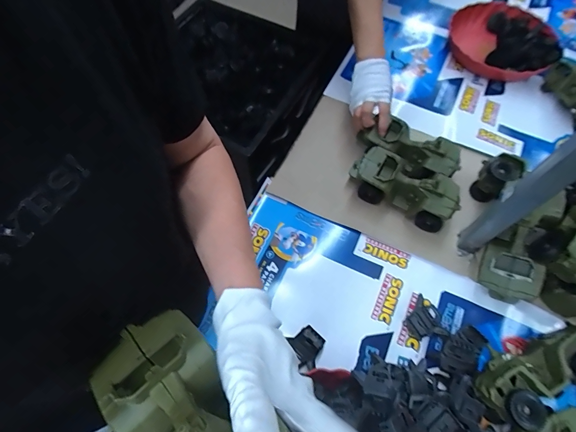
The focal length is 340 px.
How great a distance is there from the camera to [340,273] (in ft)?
1.858

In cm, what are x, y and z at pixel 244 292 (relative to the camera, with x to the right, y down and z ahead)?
(-3.4, 6.0, 26.3)

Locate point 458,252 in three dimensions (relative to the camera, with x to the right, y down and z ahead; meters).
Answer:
(0.299, 0.065, 0.588)

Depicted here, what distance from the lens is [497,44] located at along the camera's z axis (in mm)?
782

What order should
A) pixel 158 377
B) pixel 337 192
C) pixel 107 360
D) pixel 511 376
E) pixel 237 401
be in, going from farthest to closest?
1. pixel 337 192
2. pixel 511 376
3. pixel 107 360
4. pixel 158 377
5. pixel 237 401

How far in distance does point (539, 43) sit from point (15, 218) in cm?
96.9

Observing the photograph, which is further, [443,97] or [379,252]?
[443,97]

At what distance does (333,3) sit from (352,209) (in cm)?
55.4

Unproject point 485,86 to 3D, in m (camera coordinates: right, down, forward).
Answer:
(0.445, -0.291, 0.759)

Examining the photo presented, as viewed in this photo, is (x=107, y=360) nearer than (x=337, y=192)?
Yes

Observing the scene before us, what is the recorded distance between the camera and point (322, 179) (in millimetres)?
712

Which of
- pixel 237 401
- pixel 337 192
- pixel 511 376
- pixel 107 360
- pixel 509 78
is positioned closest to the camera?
pixel 237 401

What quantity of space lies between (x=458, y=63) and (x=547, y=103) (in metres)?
0.209

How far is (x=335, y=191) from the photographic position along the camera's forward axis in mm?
693

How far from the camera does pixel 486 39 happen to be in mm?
798

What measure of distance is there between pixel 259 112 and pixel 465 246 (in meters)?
0.573

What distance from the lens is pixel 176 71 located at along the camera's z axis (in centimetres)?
26.9

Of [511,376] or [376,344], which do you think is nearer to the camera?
[511,376]

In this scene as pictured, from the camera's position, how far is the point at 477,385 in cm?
44.6

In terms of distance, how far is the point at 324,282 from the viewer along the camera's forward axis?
0.560 m

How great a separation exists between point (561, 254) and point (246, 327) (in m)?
0.451

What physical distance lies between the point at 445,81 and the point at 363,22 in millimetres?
277

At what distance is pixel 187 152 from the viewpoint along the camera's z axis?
327 millimetres
